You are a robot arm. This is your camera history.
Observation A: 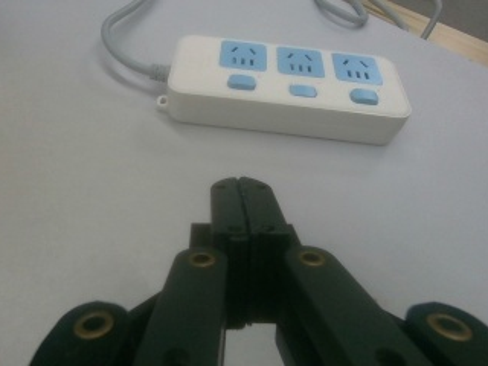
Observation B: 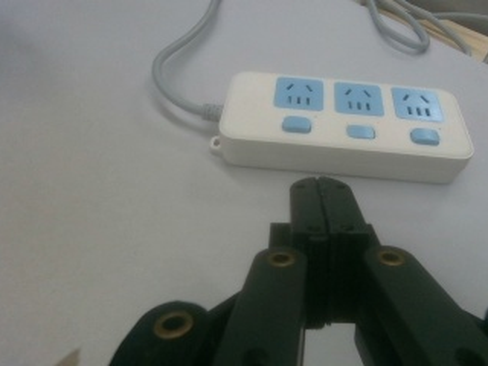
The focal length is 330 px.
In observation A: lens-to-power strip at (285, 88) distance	226 millimeters.
